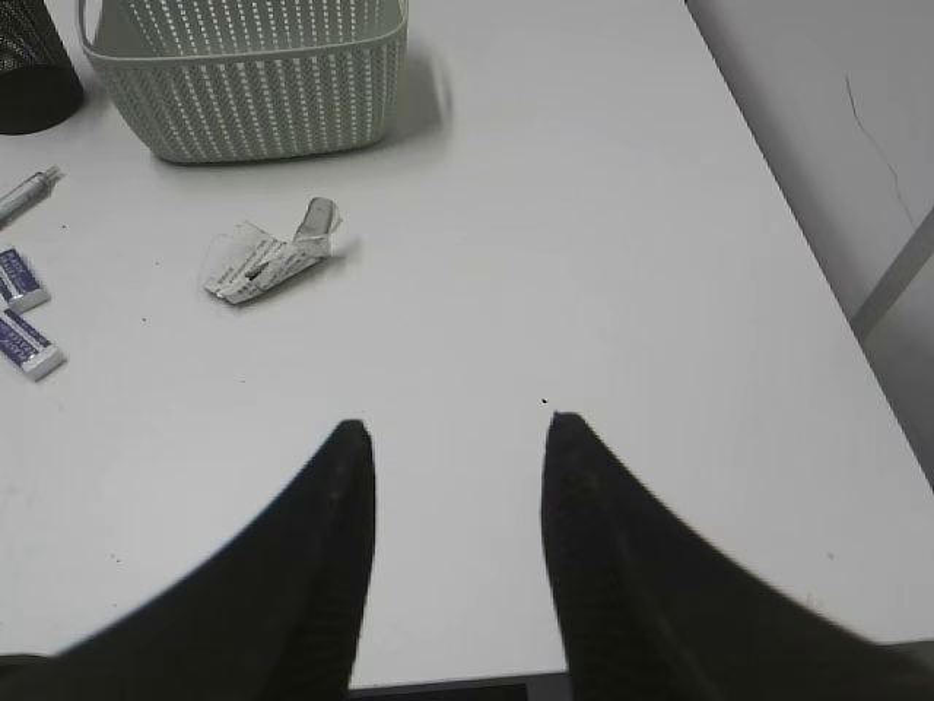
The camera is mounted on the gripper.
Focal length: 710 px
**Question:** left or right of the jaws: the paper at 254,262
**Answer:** left

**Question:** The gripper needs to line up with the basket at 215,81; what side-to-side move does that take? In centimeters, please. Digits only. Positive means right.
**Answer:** -14.5

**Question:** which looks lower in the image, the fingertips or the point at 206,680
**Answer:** the point at 206,680

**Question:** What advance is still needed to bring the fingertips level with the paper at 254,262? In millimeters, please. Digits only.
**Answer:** 313

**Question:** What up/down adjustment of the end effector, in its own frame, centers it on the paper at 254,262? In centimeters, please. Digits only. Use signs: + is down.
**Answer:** 7.2

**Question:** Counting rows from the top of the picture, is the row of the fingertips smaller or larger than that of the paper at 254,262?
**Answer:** larger

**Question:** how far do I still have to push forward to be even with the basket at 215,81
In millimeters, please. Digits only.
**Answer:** 371

